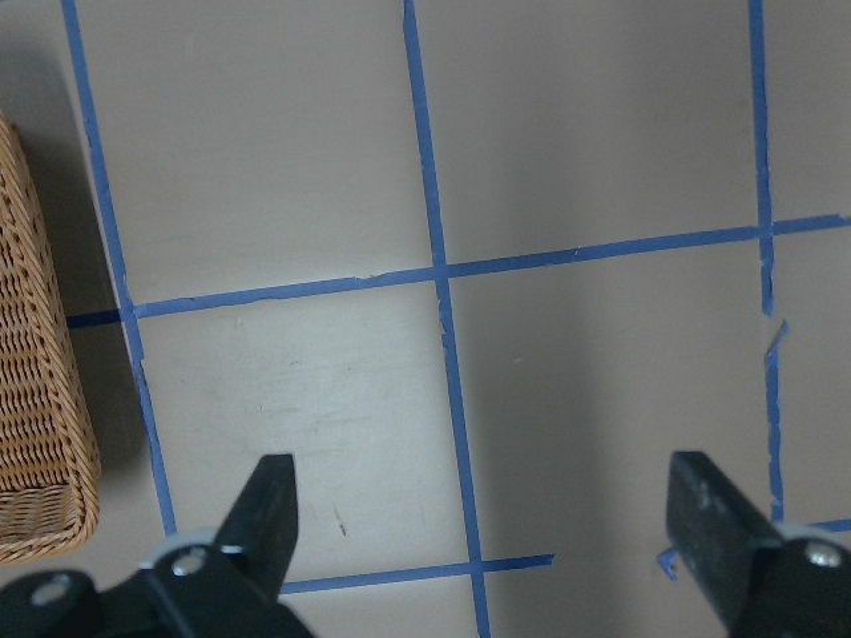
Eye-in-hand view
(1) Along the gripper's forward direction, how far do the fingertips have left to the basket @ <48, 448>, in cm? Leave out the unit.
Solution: 27.9
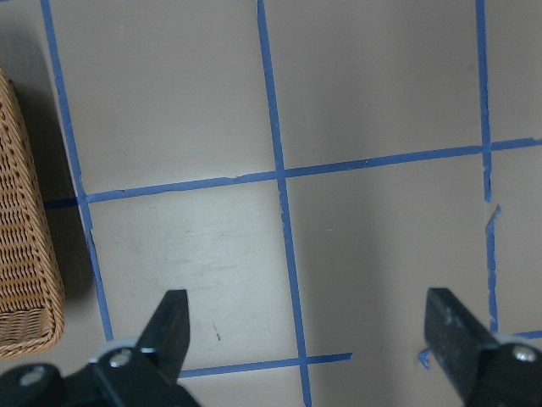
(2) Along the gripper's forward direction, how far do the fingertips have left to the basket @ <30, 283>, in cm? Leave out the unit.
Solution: 28.2
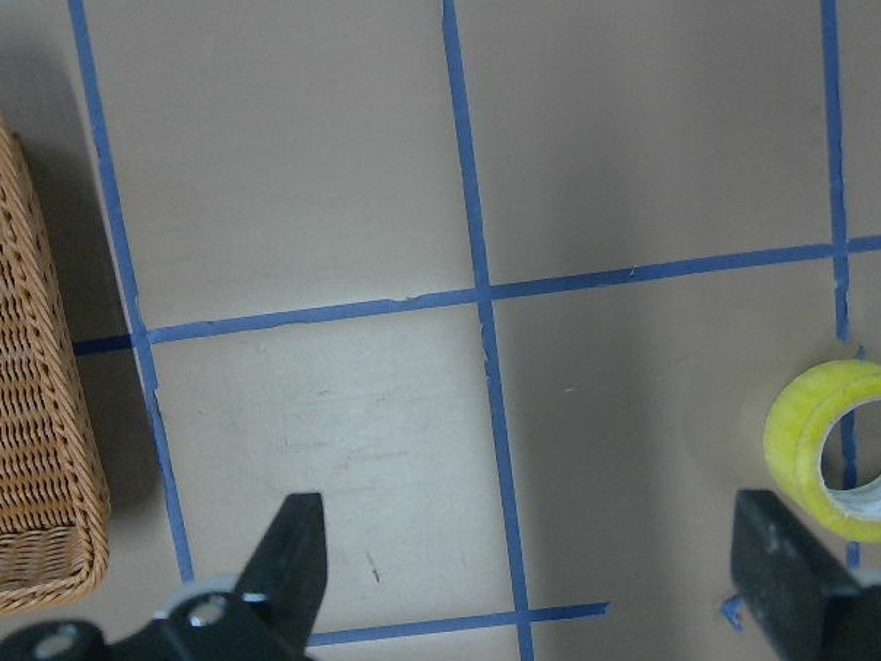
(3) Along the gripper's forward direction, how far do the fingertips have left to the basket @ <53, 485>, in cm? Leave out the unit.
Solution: 28.4
